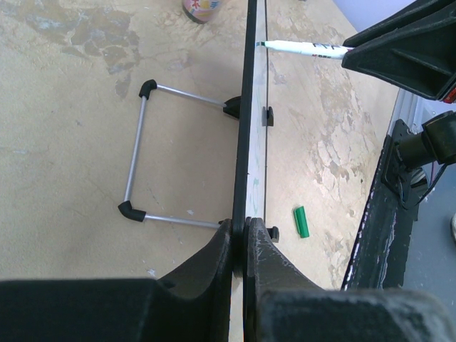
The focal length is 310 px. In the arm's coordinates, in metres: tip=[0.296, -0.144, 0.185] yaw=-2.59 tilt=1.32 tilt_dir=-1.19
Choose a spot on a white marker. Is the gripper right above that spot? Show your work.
White marker: at (311, 49)
Where the gripper would land: (147, 268)
Gap right in the image ~ 0.055 m
Gap up in the image ~ 0.148 m
Image right, in the arm's axes = (cos(yaw), sin(yaw)) = (cos(-2.59), sin(-2.59)) = (-0.852, -0.524)
Image up, in the arm's axes = (-sin(yaw), cos(yaw)) = (0.524, -0.852)
Move = gap right * image right + gap up * image up = 0.055 * (-0.852, -0.524) + 0.148 * (0.524, -0.852) = (0.031, -0.155) m
Goal = tip + move = (0.296, -0.144) + (0.031, -0.155) = (0.327, -0.299) m
Length of the move = sqrt(0.031**2 + (-0.155)**2) = 0.158 m
Lined up (within 0.02 m)? 0.158 >= 0.02, so no
